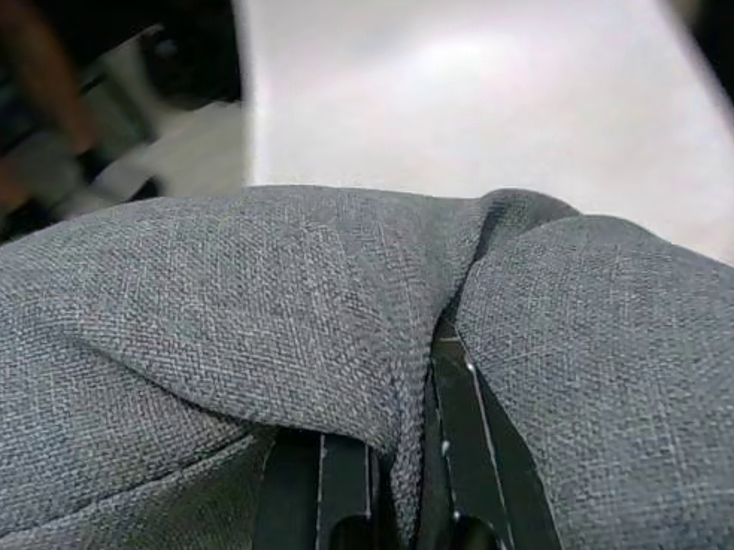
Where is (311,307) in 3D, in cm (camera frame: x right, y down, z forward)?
(-0.8, 0.4, 8.1)

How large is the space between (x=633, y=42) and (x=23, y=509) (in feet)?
1.910

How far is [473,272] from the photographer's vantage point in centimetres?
11.2

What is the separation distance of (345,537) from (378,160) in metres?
0.536

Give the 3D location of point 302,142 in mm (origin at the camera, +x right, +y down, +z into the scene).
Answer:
(-65, -133, 604)

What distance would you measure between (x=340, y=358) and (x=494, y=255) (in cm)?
4.8

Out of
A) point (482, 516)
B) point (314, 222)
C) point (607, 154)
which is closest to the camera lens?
point (482, 516)

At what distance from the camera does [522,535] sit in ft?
0.217

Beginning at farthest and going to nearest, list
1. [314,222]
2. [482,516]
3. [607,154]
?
[607,154] > [314,222] > [482,516]

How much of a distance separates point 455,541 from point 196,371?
3.6cm

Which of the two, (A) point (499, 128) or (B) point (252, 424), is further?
(A) point (499, 128)

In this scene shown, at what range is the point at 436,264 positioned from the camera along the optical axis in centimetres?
10.6

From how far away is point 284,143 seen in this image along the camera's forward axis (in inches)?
23.81

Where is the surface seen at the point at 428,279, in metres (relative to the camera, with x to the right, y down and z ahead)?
(0.010, 0.001, 0.101)

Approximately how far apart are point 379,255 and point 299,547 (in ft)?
0.148

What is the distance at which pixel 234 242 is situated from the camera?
0.090 meters

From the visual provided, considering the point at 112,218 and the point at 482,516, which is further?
the point at 112,218

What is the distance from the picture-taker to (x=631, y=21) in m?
0.535

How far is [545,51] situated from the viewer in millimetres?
570

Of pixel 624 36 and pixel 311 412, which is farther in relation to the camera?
pixel 624 36

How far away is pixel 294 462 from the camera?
0.237ft

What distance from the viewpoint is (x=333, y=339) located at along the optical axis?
7.8cm
